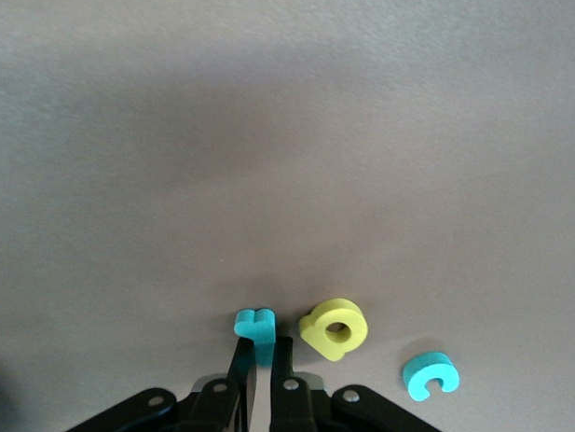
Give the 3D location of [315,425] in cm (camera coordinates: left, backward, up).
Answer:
(-0.7, -9.1, -5.4)

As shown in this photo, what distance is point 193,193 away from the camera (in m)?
0.128

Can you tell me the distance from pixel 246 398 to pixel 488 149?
0.414 feet

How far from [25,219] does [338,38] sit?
0.123 m

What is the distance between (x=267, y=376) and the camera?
16.6 centimetres

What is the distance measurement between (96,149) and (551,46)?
15.4cm

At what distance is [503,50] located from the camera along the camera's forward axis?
0.390 feet

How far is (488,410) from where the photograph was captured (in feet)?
0.624

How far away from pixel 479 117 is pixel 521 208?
0.145 feet

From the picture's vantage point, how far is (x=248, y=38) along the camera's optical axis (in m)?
0.111

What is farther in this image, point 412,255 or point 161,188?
point 412,255

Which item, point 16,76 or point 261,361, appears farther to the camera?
point 261,361

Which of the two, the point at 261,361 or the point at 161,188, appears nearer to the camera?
the point at 161,188

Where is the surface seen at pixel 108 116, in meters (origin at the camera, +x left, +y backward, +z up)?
(0.057, -0.116, 0.032)

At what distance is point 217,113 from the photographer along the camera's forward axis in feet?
0.388

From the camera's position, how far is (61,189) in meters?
0.123

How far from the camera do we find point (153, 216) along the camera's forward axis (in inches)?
5.12

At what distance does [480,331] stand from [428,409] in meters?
0.053

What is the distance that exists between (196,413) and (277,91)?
0.099m

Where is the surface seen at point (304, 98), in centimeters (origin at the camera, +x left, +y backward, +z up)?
(-0.6, -11.9, 3.9)

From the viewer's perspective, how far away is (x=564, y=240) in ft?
0.495
